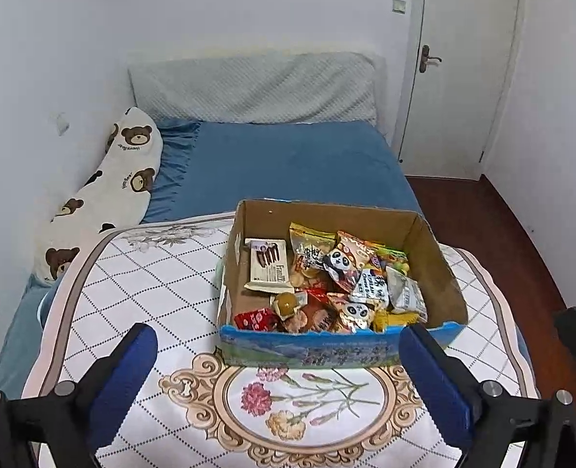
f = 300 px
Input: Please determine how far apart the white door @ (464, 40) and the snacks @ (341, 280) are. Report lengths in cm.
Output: 184 cm
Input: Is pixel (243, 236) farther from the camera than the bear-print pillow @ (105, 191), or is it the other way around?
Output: The bear-print pillow @ (105, 191)
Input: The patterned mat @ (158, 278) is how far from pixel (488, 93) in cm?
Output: 223 cm
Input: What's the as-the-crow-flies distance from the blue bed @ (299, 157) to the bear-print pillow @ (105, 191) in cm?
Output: 90 cm
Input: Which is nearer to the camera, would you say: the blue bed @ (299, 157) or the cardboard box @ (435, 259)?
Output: The cardboard box
